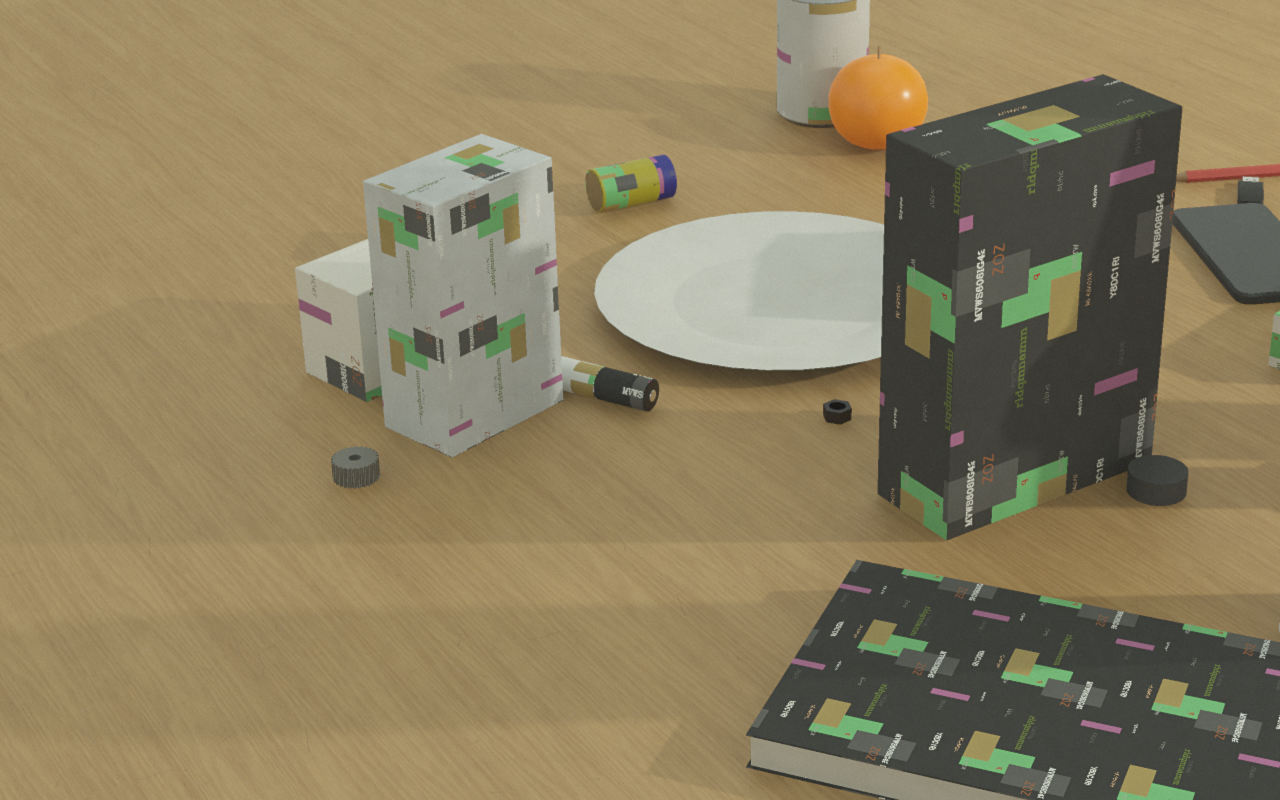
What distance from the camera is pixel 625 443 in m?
1.411

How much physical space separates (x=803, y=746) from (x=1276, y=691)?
23.7cm

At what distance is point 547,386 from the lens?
4.742 feet

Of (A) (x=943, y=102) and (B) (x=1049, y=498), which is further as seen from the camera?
(A) (x=943, y=102)

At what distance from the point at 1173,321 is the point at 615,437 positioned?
0.397 meters

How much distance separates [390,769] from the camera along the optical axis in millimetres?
1128

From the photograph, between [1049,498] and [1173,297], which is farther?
[1173,297]

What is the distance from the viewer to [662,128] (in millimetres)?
1873

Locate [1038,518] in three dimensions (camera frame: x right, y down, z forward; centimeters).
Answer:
(22.8, 6.8, 132.0)

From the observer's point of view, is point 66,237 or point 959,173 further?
point 66,237

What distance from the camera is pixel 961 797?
1.080 m

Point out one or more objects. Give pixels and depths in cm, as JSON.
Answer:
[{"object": "phone", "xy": [1236, 247], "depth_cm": 161.9}, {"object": "box", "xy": [465, 292], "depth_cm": 136.4}]

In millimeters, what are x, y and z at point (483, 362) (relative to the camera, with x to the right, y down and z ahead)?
(-95, -23, 1394)

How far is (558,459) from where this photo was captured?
139.5 cm

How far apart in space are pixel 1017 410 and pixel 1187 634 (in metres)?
0.174

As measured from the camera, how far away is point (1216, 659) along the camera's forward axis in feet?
3.794

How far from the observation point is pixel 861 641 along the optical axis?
3.868ft

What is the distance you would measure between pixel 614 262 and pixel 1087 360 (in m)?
0.414
